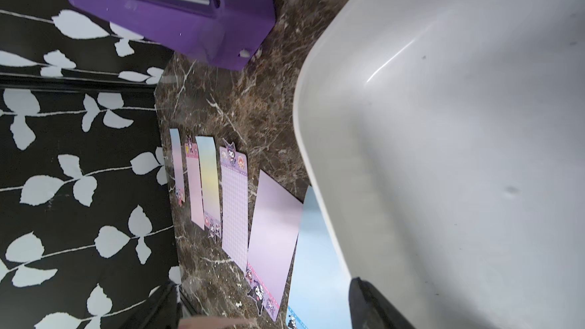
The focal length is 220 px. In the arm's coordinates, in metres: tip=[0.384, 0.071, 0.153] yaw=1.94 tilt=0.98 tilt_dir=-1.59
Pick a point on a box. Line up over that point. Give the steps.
Box: at (465, 128)
Going straight down, the gripper lands at: (406, 216)
Gap right in the picture ≈ 0.029 m
Gap up in the picture ≈ 0.063 m
Picture right, in the arm's axes = (cos(yaw), sin(yaw)) = (cos(1.94), sin(1.94)) = (-0.361, 0.933)
Picture up, in the arm's axes = (-sin(yaw), cos(yaw)) = (-0.933, -0.361)
Move = gap right · picture right + gap up · picture up = 0.029 · (-0.361, 0.933) + 0.063 · (-0.933, -0.361) = (-0.069, 0.004) m
Goal = tip + move = (0.384, 0.071) + (-0.069, 0.004) = (0.315, 0.075) m
Distance to move = √((-0.069)² + 0.004²) = 0.069 m
Lined up already (within 0.02 m)? 0.069 ≥ 0.02, so no
